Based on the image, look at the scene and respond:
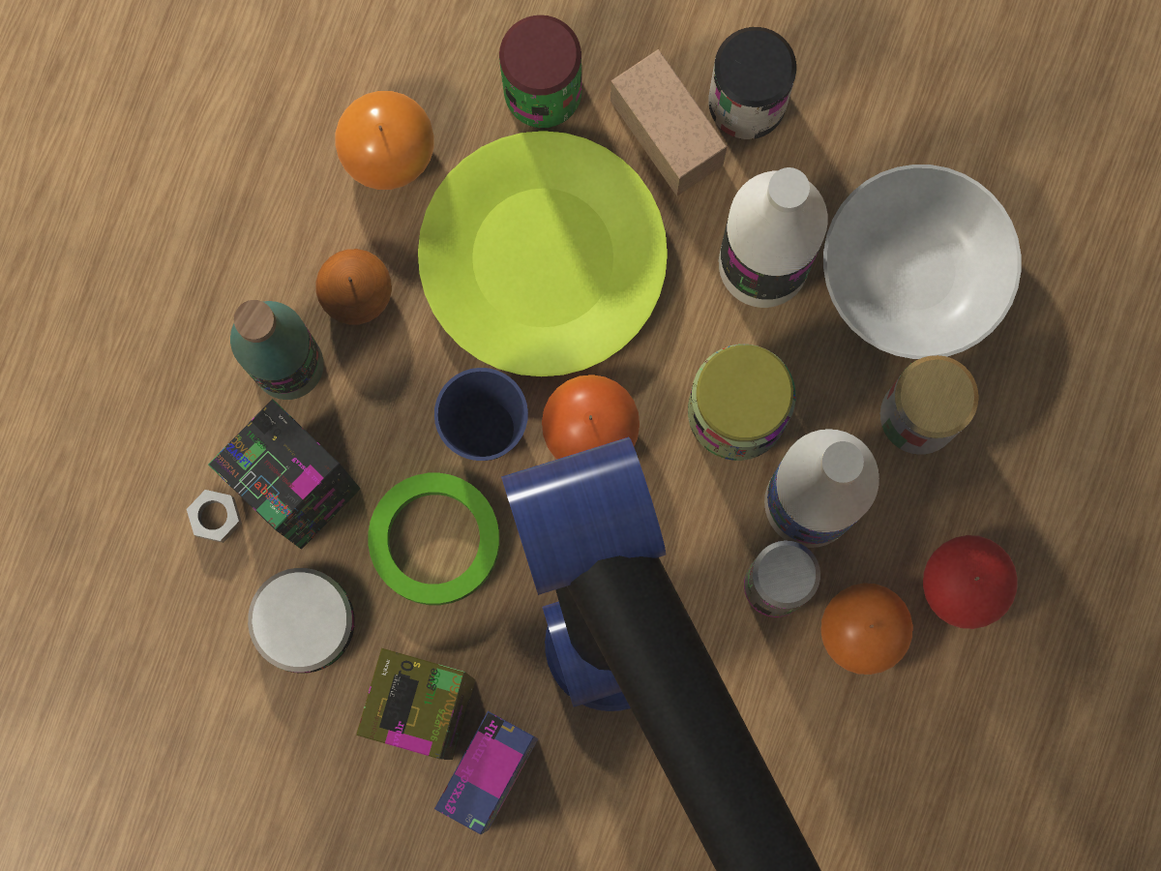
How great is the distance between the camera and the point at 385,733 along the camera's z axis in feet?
6.776

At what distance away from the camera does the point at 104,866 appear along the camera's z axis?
224.3 centimetres

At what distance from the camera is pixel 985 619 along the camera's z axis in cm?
221.0

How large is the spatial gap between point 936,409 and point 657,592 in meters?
0.441

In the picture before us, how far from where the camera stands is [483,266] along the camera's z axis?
229.7 centimetres

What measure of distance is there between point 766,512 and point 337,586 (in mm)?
359

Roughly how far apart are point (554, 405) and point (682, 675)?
463mm

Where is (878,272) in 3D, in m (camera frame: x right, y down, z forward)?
(0.250, -0.136, 2.295)

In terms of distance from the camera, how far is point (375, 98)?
7.389ft

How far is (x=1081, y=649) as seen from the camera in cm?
226.0

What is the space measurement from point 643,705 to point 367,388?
1.847 feet

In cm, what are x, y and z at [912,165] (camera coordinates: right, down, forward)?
(27.4, -22.3, 226.0)

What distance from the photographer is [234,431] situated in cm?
228.6

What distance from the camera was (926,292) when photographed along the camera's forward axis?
229.3 cm
